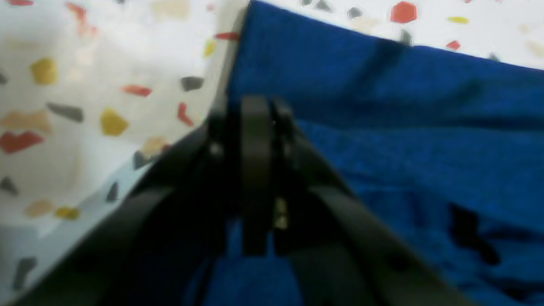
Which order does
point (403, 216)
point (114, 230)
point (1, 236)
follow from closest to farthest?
point (114, 230) → point (1, 236) → point (403, 216)

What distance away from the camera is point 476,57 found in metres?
0.204

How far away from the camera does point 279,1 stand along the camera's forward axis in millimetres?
184

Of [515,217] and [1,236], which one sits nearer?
[1,236]

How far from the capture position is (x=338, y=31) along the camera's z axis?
0.617ft

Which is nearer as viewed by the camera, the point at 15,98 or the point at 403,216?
the point at 15,98

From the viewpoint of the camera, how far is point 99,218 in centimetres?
16.3

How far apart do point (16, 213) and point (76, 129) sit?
0.145ft

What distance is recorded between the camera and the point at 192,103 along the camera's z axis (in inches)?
6.86

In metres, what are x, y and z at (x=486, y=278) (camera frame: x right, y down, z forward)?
(0.109, 0.064, 0.201)

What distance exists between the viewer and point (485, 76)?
0.672 ft

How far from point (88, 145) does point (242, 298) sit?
9.7 centimetres

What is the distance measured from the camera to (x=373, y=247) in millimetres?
67

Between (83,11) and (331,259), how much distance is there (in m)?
0.158

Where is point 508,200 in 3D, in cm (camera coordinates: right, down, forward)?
(12.4, 2.5, 20.5)

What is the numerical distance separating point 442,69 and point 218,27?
118 mm

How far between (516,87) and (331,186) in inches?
6.93

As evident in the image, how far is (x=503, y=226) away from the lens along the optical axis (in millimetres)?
202

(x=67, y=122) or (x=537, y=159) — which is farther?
(x=537, y=159)

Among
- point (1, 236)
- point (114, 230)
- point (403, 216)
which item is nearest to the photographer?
point (114, 230)

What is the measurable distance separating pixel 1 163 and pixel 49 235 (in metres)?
0.037

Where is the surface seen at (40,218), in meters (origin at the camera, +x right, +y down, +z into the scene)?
(-0.102, 0.029, 0.157)

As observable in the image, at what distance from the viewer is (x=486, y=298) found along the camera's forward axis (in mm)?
200
